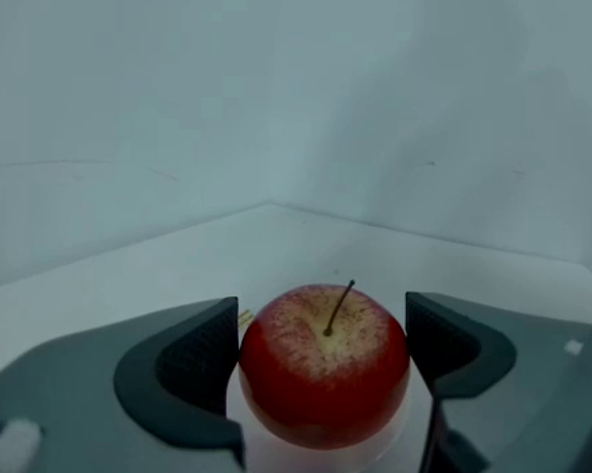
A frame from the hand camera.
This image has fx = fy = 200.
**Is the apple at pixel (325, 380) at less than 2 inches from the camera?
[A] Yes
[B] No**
[B]

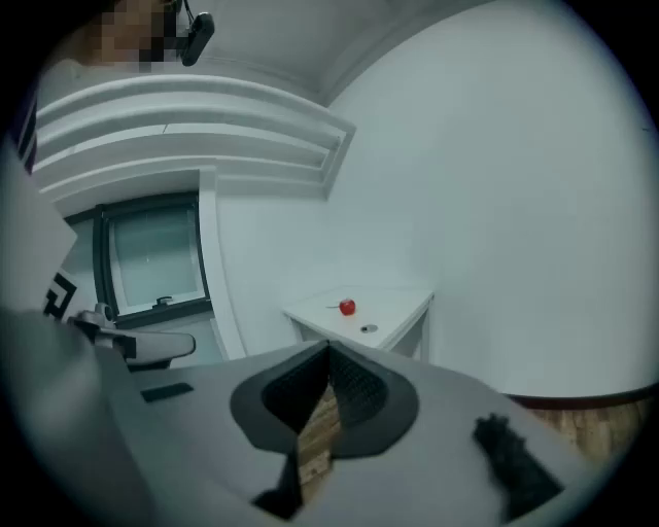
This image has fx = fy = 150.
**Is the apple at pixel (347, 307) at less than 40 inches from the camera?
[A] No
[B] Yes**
[B]

